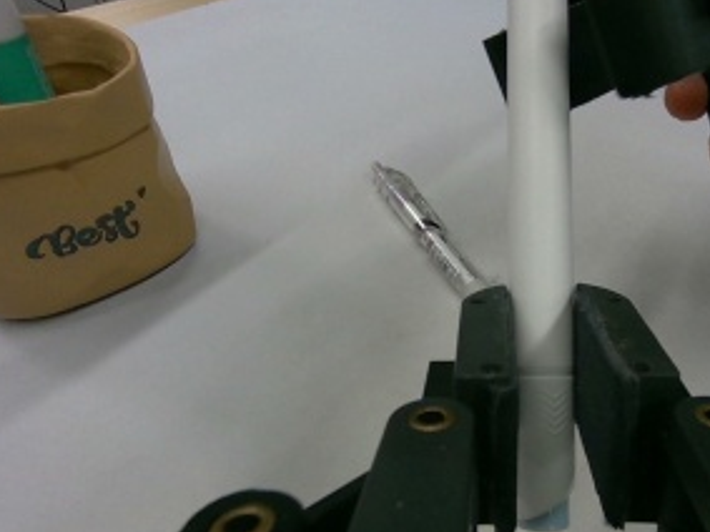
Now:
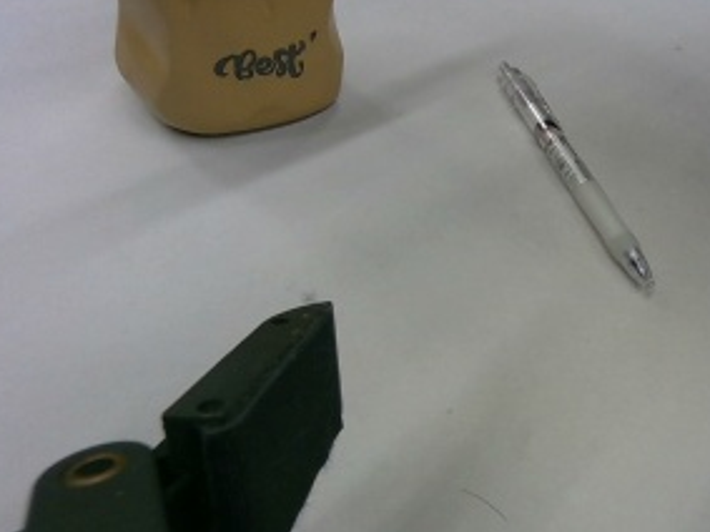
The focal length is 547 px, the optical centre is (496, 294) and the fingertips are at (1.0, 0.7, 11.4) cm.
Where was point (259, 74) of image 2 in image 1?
[85, 245]
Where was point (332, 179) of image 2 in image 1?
[193, 336]
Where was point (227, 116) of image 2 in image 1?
[58, 294]
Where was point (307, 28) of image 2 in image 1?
[131, 187]
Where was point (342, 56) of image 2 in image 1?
[188, 199]
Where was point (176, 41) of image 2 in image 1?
out of view
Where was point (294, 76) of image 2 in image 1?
[130, 237]
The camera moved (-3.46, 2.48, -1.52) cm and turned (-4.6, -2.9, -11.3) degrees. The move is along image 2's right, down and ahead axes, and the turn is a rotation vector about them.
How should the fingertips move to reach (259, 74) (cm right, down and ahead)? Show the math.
Same point in image 1: (85, 245)
Lens distortion: small
Without the rotation = (85, 245) rotated by (4.6, 2.9, 11.3) degrees = (142, 127)
Shift in x = 142 - 259 = -117 px
Pixels from centre = 142 - 496 = -354 px
Depth = (focal length · move right - pixels from centre · move ahead) / shift = (547 · (-3.46) - (-354) · (-1.52)) / (-117) = (-1892.62 - 538.08) / (-117) = -2430.7 / (-117) = 20.8 cm
Right of the camera ≈ -9.1 cm
Down from the camera ≈ -8.5 cm
Offset = (right, down, depth) - fingertips = (-9.1, -8.5, 20.8) - (1.0, 0.7, 11.4) = (-10.1, -9.2, 9.4) cm
Between the fingers? no
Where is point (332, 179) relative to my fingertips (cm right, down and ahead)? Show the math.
Same point in image 1: (193, 336)
Lens distortion: small
Without the rotation = (193, 336) rotated by (4.6, 2.9, 11.3) degrees = (230, 236)
Shift in x = 230 - 332 = -102 px
Pixels from centre = 230 - 496 = -266 px
Depth = (focal length · move right - pixels from centre · move ahead) / shift = (547 · (-3.46) - (-266) · (-1.52)) / (-102) = (-1892.62 - 404.32) / (-102) = -2296.94 / (-102) = 22.5 cm
Right of the camera = (x - centre x) · depth / focal length = (332 - 496) · 22.5 / 547 = -6.7 cm
Down from the camera = (y - centre y) · depth / focal length = (179 - 294) · 22.5 / 547 = -4.7 cm
Offset = (right, down, depth) - fingertips = (-6.7, -4.7, 22.5) - (1.0, 0.7, 11.4) = (-7.7, -5.4, 11.1) cm
Between the fingers? no
